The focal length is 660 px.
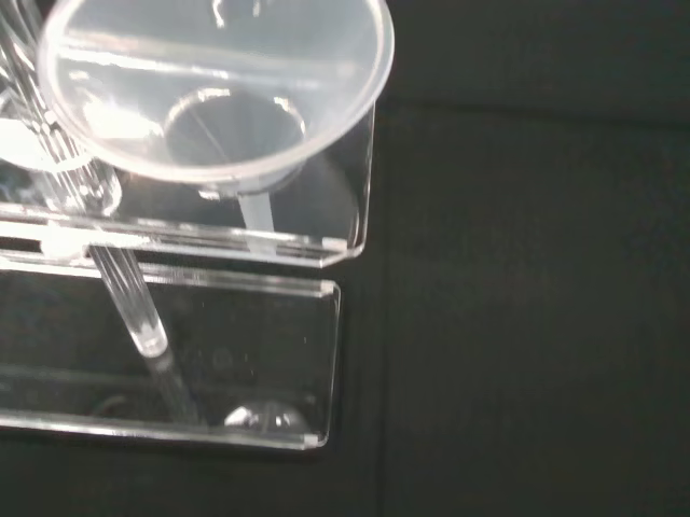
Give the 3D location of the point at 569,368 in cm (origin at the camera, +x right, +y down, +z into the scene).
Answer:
(12.6, 6.2, 37.8)

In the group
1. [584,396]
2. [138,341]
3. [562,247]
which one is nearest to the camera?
[138,341]

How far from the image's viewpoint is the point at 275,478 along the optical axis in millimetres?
332

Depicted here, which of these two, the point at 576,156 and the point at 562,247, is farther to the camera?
the point at 576,156

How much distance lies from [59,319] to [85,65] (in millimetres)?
225

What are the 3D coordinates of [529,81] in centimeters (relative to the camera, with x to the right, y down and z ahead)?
(13.5, -13.3, 49.4)

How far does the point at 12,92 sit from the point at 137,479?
20.6 cm

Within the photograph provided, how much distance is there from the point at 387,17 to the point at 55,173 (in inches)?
4.17

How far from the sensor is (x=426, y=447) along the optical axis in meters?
0.347

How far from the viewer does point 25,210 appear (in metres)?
0.190

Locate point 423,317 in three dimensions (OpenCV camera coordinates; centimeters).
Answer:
(4.4, 3.4, 38.5)

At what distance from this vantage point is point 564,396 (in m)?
0.369

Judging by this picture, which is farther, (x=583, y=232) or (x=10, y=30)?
(x=583, y=232)

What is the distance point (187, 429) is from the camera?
339 mm

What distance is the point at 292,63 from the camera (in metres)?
0.197

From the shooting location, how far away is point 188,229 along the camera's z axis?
187mm

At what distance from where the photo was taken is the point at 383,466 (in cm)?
34.0

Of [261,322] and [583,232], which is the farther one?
[583,232]

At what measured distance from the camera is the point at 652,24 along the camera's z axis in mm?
541

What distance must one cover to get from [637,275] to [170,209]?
323 mm

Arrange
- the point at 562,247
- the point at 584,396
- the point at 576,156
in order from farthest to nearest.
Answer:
the point at 576,156 > the point at 562,247 > the point at 584,396

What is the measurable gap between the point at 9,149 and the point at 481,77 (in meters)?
0.371

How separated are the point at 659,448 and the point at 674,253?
0.431 ft
